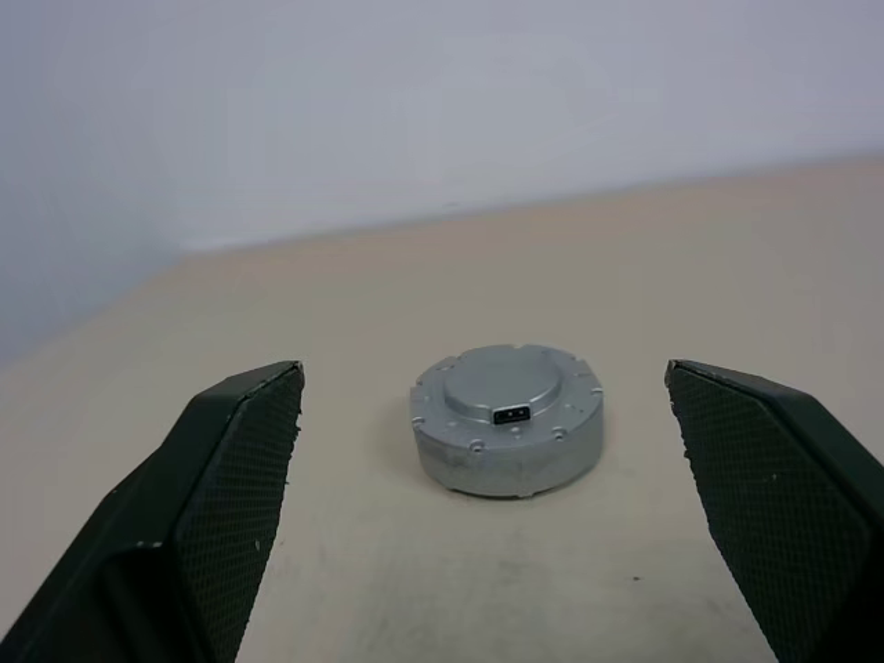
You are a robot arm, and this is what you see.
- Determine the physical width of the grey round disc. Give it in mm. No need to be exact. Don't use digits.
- eighty-one millimetres
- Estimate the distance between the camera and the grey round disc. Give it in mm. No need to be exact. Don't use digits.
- two hundred twenty-four millimetres
